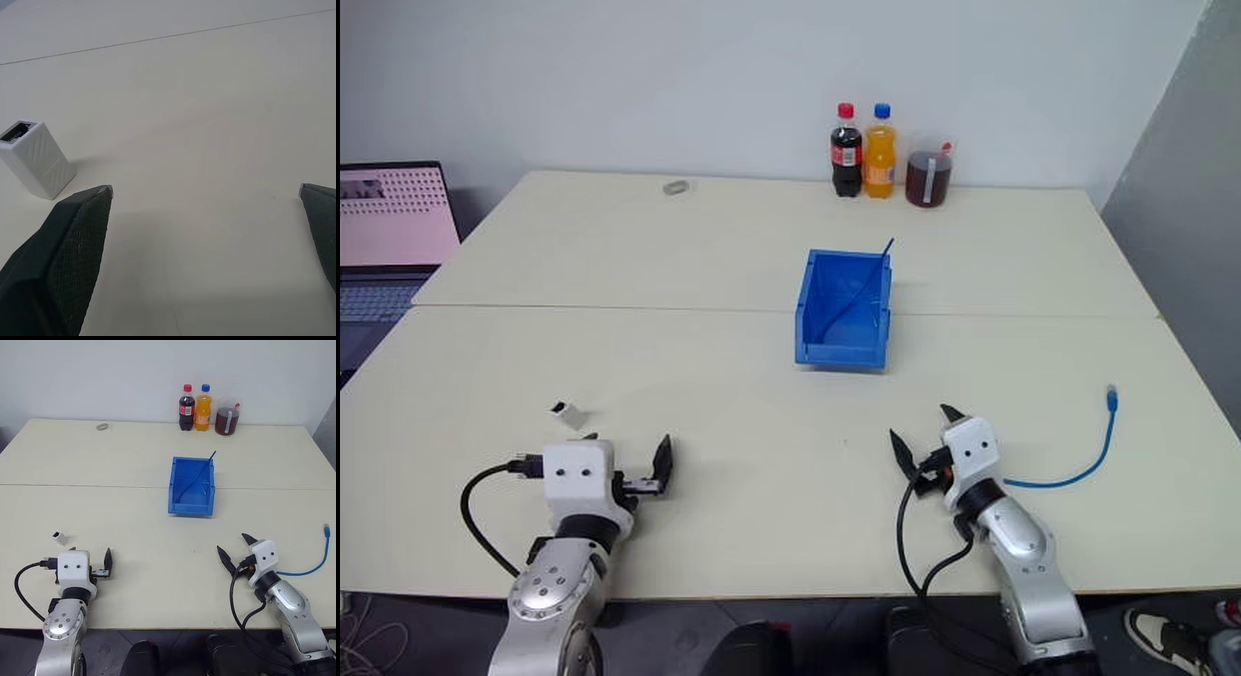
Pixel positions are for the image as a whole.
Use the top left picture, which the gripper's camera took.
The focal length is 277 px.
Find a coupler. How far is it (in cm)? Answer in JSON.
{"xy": [33, 158], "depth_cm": 12.4}
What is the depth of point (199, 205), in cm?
12.1
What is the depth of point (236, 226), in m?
0.111
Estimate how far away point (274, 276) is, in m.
0.095
